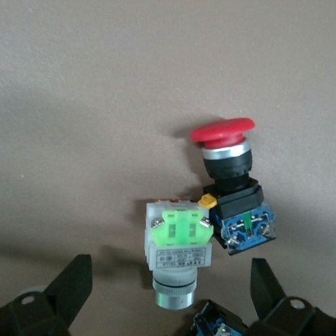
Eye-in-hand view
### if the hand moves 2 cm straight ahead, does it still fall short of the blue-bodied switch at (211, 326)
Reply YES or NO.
NO.

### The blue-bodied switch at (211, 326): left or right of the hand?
right

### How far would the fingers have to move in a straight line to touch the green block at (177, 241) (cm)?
2.6

